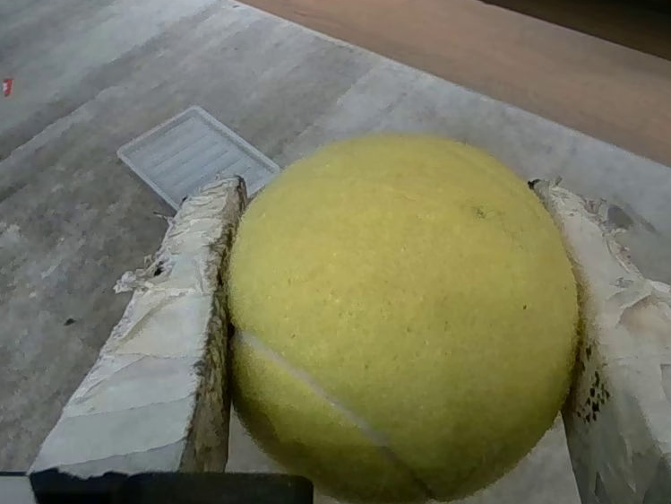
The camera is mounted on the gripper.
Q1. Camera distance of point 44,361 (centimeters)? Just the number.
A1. 81.1

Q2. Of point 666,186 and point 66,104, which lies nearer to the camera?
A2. point 666,186

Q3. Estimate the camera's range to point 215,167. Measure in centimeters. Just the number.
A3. 98.3

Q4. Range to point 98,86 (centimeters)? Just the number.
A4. 119.4

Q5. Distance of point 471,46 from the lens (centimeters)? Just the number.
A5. 121.3

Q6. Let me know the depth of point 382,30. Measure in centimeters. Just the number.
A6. 127.0

